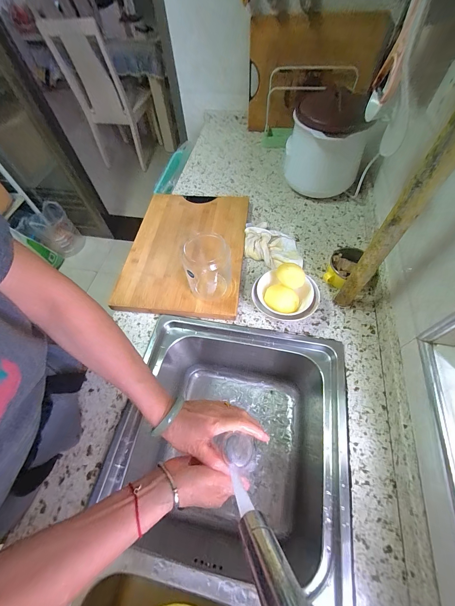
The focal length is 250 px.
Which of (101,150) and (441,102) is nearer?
(441,102)

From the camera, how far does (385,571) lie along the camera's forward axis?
0.349 m

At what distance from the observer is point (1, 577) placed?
22.2cm

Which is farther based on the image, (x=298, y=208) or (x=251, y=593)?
(x=298, y=208)

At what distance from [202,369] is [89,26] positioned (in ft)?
7.196

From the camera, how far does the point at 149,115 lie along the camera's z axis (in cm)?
219.8

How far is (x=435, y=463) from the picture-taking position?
13.55 inches

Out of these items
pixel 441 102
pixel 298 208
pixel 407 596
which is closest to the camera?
pixel 407 596

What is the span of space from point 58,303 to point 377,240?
45.6 cm

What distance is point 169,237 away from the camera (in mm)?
668

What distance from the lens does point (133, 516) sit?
28.3cm

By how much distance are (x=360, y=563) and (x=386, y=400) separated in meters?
0.238

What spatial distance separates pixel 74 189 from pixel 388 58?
165.9 cm

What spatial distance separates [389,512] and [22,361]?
0.536m

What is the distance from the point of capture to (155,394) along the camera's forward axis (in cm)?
36.0

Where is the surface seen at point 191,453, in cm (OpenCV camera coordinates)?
(-5.0, 20.8, 34.8)

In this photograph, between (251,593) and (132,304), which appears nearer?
(251,593)

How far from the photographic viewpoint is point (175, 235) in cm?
66.7

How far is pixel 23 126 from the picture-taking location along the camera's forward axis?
4.045 ft

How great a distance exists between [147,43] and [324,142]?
79.68 inches

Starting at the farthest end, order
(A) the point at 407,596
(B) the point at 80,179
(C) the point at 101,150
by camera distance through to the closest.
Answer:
(C) the point at 101,150 → (B) the point at 80,179 → (A) the point at 407,596

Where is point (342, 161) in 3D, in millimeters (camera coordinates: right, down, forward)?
(272, -334, 592)

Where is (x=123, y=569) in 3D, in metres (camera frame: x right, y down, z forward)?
(-0.153, 0.392, 0.370)
